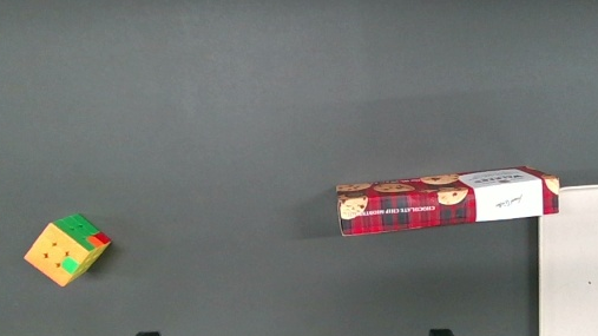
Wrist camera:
<question>Work out how far the multicoloured cube is from the camera's viewpoint. Round it. Spell it out.</question>
<answer>fifty-three centimetres</answer>
<question>Work out how far the red cookie box is from the camera's viewpoint. Round it. Spell it out.</question>
<answer>forty-eight centimetres</answer>
<question>What does the multicoloured cube measure across? Round it. Spell it out.</question>
<answer>seven centimetres</answer>
<question>how far away is the red cookie box at (446, 199) from the multicoloured cube at (69, 250)
Round it. Spell it out.</question>
<answer>forty-three centimetres</answer>
